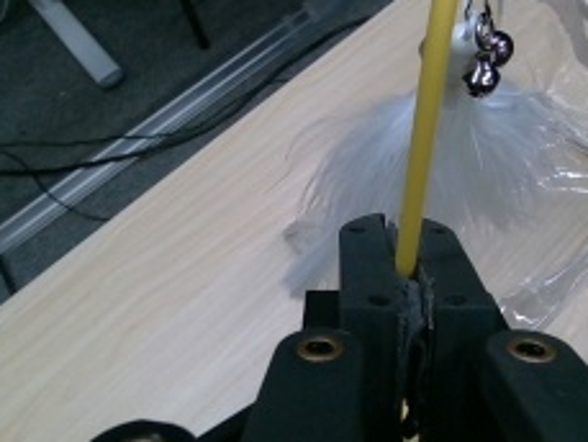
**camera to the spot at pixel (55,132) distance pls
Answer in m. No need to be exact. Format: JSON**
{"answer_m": 1.44}

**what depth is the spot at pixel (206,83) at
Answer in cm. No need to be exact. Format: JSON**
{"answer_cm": 143}

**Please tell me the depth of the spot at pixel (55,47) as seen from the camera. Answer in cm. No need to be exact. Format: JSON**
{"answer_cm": 158}

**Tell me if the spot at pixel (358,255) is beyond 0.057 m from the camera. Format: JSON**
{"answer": true}

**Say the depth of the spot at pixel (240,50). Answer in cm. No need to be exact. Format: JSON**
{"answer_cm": 145}

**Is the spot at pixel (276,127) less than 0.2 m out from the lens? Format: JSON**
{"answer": false}

